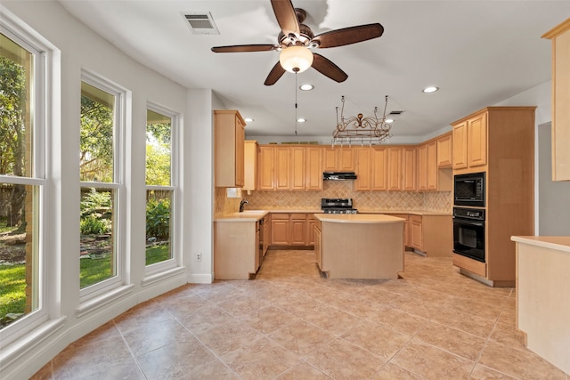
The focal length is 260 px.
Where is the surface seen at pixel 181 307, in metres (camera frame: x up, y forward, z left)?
(-1.23, 2.75, 1.09)

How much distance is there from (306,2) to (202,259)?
10.1 ft

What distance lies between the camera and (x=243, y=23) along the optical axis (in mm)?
2115

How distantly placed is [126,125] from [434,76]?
136 inches

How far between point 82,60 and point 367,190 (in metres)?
5.29

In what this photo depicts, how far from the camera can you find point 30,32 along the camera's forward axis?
5.85 feet

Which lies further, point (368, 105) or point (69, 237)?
point (368, 105)

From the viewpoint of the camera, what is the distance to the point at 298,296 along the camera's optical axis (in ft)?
10.1

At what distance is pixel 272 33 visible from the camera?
2.24 meters

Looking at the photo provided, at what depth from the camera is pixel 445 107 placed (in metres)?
4.12

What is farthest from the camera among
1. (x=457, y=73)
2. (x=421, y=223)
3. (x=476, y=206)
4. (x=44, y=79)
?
(x=421, y=223)

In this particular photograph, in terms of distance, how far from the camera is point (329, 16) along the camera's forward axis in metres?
2.02

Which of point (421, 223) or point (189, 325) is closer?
point (189, 325)

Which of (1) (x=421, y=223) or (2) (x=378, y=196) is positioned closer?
(1) (x=421, y=223)

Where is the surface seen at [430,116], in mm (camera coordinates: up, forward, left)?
(1298, 4598, -2557)

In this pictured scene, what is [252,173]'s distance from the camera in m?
5.41

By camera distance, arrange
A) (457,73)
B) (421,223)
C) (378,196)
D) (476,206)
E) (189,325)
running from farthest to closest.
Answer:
(378,196)
(421,223)
(476,206)
(457,73)
(189,325)

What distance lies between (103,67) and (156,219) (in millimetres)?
1678

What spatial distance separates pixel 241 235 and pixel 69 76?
2457 millimetres

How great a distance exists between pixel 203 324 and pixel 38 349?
112cm

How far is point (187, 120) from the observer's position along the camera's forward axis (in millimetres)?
3490

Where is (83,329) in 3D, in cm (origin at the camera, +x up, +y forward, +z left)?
(-117, 219, 168)

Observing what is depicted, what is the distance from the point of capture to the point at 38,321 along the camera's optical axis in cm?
188
